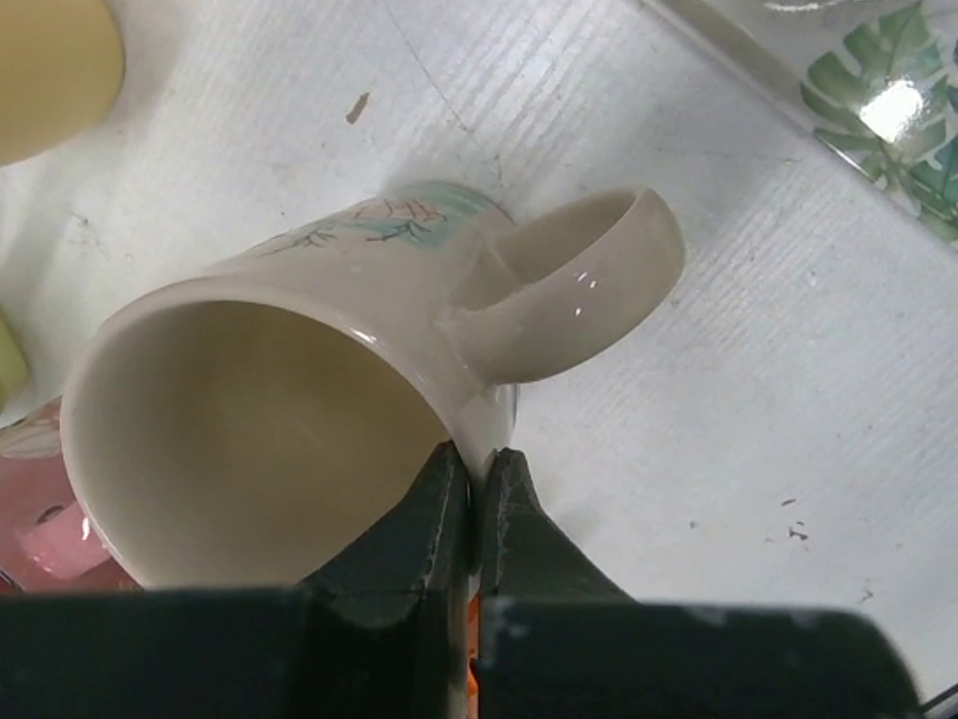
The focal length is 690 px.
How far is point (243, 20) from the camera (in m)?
0.234
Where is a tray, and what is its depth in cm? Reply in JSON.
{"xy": [934, 83], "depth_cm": 20.9}
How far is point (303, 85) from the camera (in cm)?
24.0
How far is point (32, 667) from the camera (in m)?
0.032
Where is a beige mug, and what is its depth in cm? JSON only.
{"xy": [254, 410], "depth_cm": 17.8}
